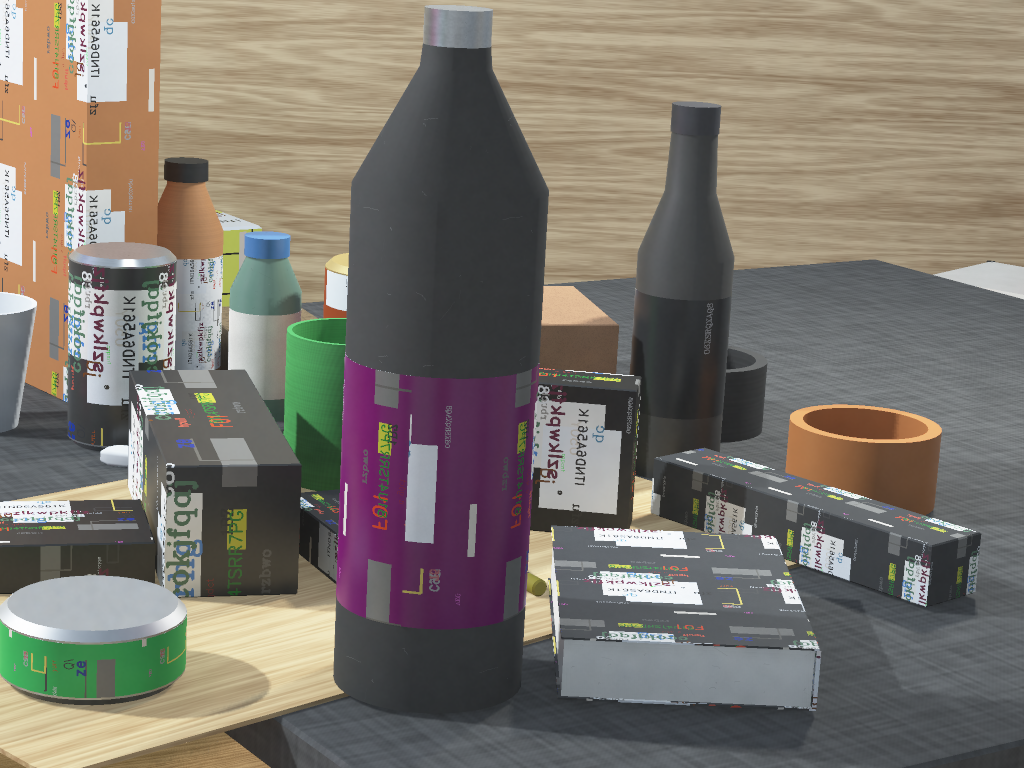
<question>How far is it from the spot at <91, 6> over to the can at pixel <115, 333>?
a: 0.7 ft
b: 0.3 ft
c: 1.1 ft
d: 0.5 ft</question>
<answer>a</answer>
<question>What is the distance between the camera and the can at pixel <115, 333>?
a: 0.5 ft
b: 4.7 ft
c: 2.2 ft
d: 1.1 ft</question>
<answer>b</answer>
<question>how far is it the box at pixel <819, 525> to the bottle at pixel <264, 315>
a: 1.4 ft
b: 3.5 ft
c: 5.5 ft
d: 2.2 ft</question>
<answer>a</answer>
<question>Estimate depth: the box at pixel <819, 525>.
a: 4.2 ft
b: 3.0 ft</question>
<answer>a</answer>
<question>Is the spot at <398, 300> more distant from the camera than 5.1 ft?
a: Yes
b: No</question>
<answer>b</answer>
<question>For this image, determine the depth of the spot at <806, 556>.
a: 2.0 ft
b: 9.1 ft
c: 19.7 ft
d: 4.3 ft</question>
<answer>d</answer>
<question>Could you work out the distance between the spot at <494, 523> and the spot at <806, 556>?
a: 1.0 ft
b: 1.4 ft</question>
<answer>a</answer>
